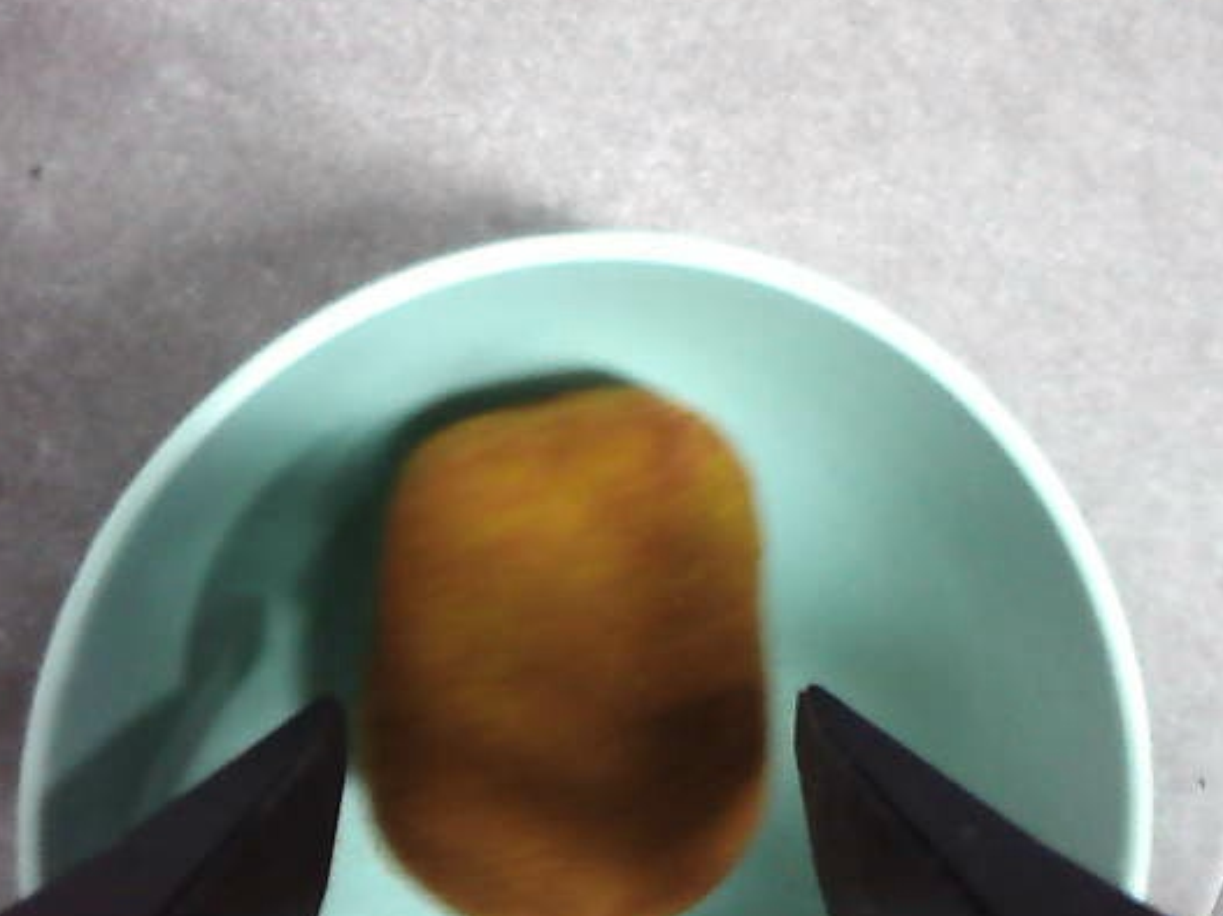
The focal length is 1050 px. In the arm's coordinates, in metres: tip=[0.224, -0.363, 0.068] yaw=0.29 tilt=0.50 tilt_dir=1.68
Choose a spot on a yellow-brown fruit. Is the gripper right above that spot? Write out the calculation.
Yellow-brown fruit: pixel (563, 605)
Spot straight below the gripper: (584, 722)
Gap right in the picture ≈ -0.002 m
Gap up in the picture ≈ 0.014 m
Picture right, in the arm's axes = (cos(yaw), sin(yaw)) = (cos(0.29), sin(0.29)) = (0.958, 0.286)
Picture up, in the arm's axes = (-sin(yaw), cos(yaw)) = (-0.286, 0.958)
Move = gap right * picture right + gap up * picture up = -0.002 * (0.958, 0.286) + 0.014 * (-0.286, 0.958) = (-0.006, 0.013) m
Target = tip + move = (0.224, -0.363) + (-0.006, 0.013) = (0.218, -0.350) m
Length of the move = sqrt((-0.006)^2 + 0.013^2) = 0.014 m
Lined up (within 0.02 m)? 0.014 < 0.02, so yes
